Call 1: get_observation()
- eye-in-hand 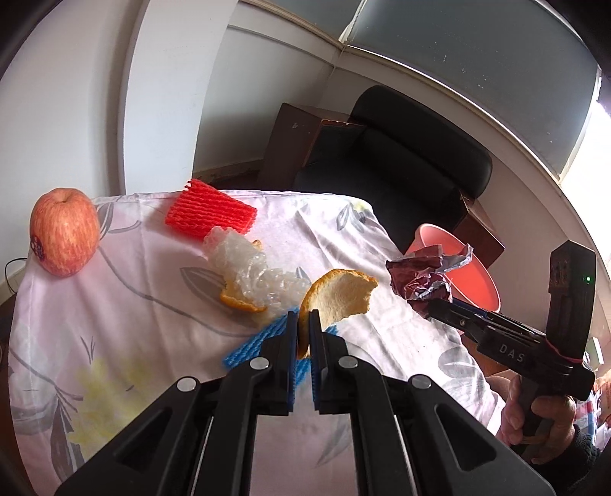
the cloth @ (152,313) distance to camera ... 6 inches
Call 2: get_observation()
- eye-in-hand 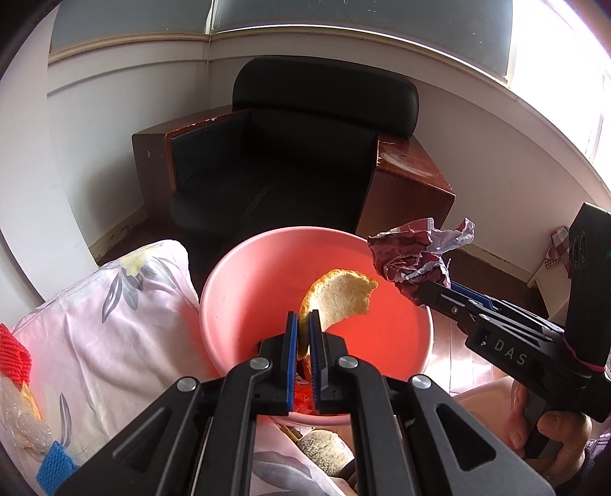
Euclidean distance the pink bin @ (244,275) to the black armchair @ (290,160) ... 29 inches
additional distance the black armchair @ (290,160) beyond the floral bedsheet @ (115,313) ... 27 inches
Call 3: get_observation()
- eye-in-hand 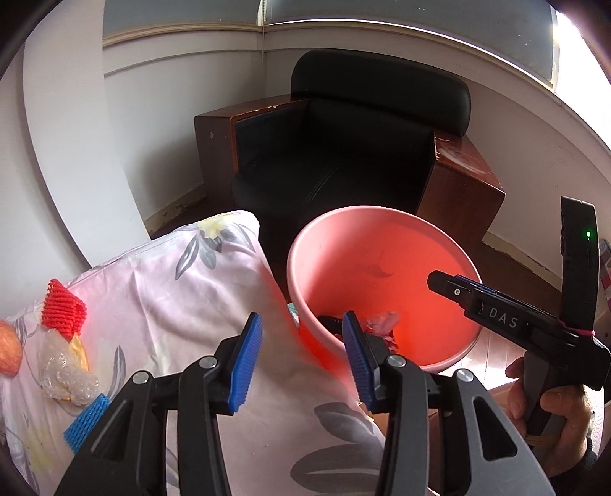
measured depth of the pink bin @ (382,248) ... 13 inches
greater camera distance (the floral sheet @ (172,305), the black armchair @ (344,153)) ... the black armchair
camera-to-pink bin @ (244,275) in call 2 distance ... 11 inches
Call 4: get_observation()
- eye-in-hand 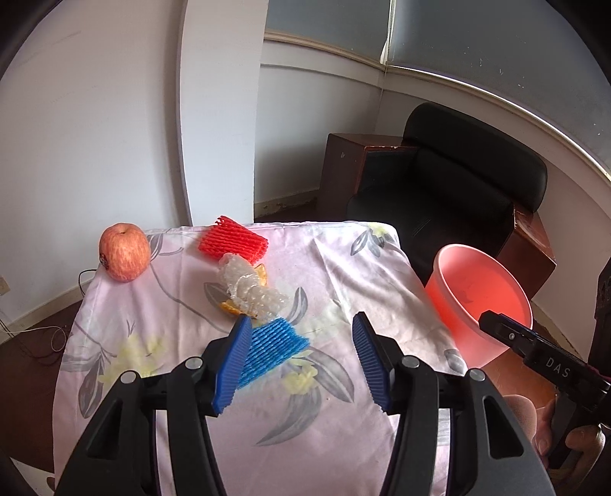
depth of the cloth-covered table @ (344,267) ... 14 inches
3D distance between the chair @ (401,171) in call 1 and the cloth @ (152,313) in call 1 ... 45 inches
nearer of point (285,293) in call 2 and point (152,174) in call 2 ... point (285,293) in call 2
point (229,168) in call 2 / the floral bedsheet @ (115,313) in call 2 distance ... 27 inches
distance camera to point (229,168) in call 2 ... 30 inches
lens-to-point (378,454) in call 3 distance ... 5 inches
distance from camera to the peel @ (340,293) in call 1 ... 6 inches
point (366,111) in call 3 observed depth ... 31 inches
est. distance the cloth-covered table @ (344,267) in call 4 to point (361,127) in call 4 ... 55 inches
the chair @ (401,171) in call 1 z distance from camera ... 40 inches
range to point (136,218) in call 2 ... 39 inches
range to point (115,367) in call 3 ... 6 inches
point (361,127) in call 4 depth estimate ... 54 inches
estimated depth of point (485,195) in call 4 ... 32 inches
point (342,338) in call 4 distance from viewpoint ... 10 inches
